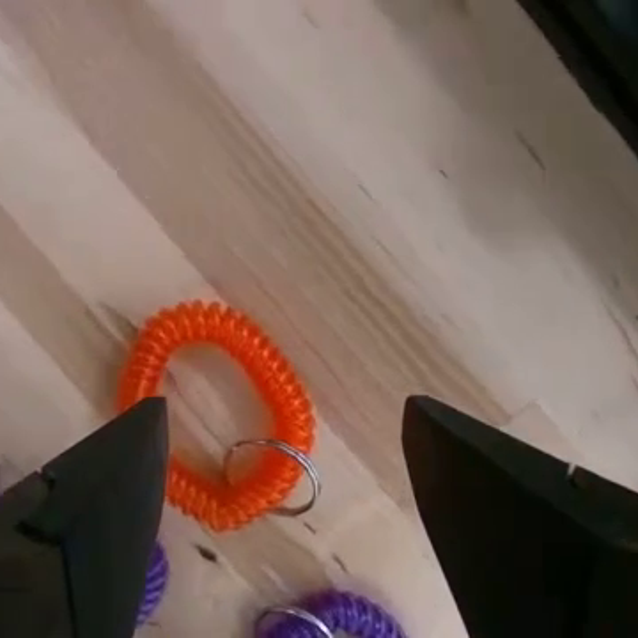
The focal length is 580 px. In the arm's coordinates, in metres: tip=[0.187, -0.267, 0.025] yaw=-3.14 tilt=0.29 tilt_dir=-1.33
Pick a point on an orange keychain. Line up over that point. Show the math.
Orange keychain: pixel (213, 417)
Spot straight below the gripper: (293, 381)
Error right in the picture ≈ -0.022 m
Error up in the picture ≈ -0.011 m
Picture right, in the arm's axes = (cos(yaw), sin(yaw)) = (cos(-3.14), sin(-3.14)) = (-1.000, -0.002)
Picture up, in the arm's axes = (-sin(yaw), cos(yaw)) = (0.002, -1.000)
Move = error right × picture right + error up × picture up = -0.022 × (-1.000, -0.002) + (-0.011) × (0.002, -1.000) = (0.022, 0.011) m
Target = tip + move = (0.187, -0.267) + (0.022, 0.011) = (0.209, -0.256) m
Distance to move = √(0.022² + 0.011²) = 0.025 m
Lined up to begin with (within 0.02 m)? 0.025 ≥ 0.02, so no
